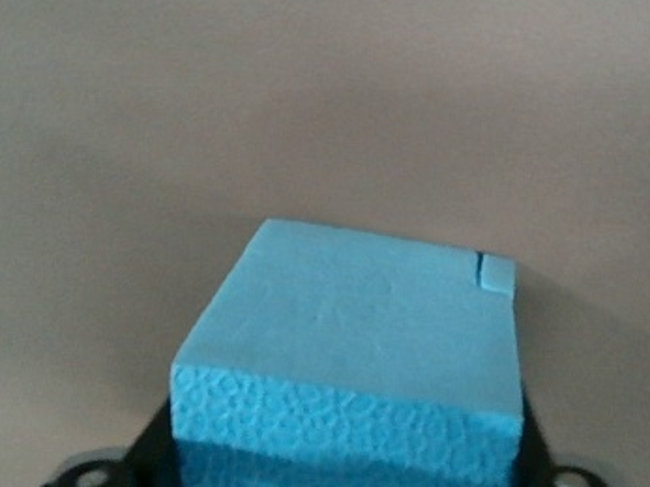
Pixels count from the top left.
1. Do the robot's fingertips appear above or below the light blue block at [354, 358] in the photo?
below
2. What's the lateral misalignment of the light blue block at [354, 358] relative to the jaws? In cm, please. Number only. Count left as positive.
-0.3
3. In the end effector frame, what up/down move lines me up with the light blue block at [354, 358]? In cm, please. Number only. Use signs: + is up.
3.2
